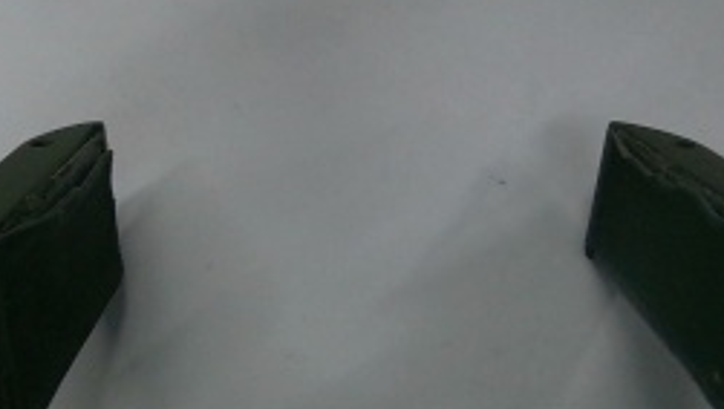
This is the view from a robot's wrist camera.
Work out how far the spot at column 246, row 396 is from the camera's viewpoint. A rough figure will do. 9 cm
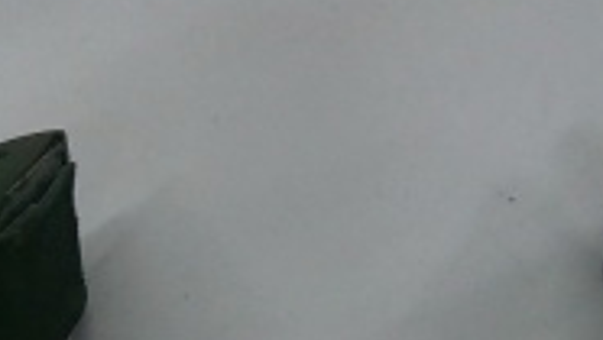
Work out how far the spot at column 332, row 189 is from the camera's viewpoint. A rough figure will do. 11 cm
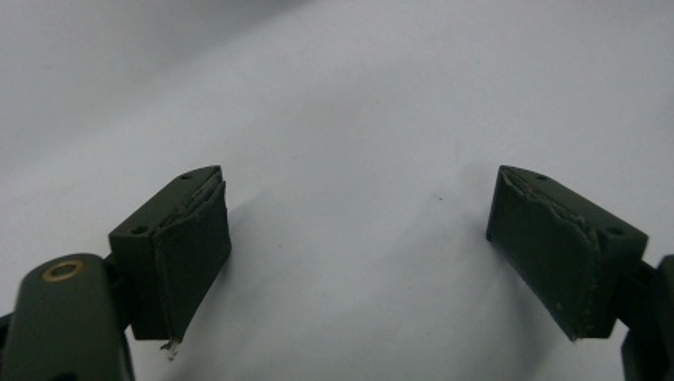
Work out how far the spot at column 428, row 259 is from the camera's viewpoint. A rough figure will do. 10 cm
